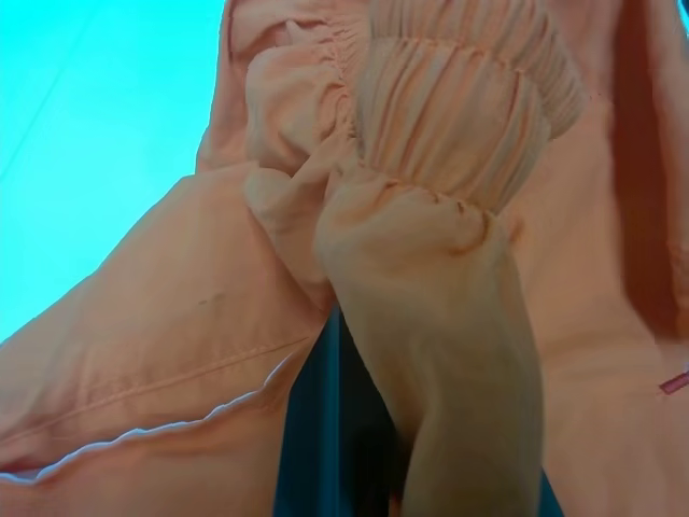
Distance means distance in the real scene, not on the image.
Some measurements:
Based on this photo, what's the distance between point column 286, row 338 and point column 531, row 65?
Approx. 7 centimeters
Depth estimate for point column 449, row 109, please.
Approx. 6 centimeters
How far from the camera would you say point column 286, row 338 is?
Approx. 10 centimeters
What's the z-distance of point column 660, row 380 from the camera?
Approx. 11 centimeters
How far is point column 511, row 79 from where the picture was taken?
Approx. 6 centimeters
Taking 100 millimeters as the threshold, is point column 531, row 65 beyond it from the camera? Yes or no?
No
